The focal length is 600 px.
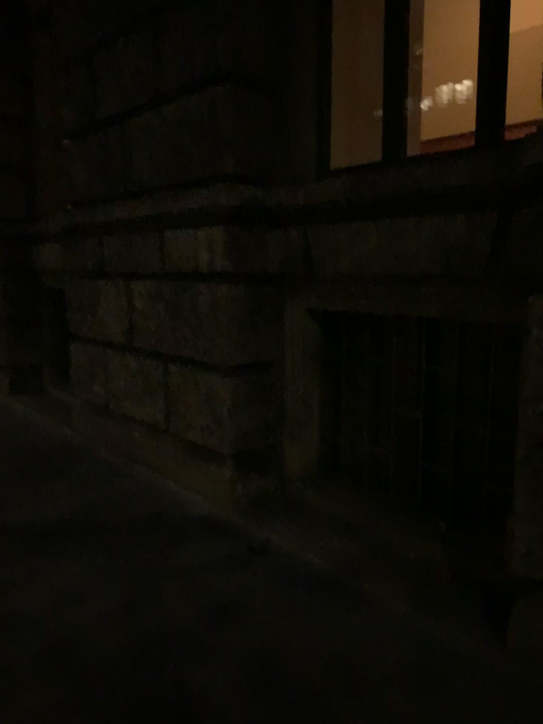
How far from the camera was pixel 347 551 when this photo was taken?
9.40ft

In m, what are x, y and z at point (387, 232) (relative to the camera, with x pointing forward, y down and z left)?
(2.78, -0.56, -0.54)

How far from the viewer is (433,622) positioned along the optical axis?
2.33 meters

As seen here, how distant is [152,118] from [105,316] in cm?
151

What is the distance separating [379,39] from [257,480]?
301 centimetres

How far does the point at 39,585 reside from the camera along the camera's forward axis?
271cm

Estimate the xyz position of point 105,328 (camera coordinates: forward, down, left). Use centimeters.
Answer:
(450, -19, 123)

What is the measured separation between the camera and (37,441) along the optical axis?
484cm

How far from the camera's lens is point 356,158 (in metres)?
4.04

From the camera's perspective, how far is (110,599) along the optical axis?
258 centimetres

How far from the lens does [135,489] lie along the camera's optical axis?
383 centimetres

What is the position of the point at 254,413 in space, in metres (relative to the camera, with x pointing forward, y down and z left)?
(3.47, 0.34, 0.09)

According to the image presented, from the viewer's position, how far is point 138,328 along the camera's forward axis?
407cm

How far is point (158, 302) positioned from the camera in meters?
3.83

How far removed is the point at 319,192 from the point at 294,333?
0.86m
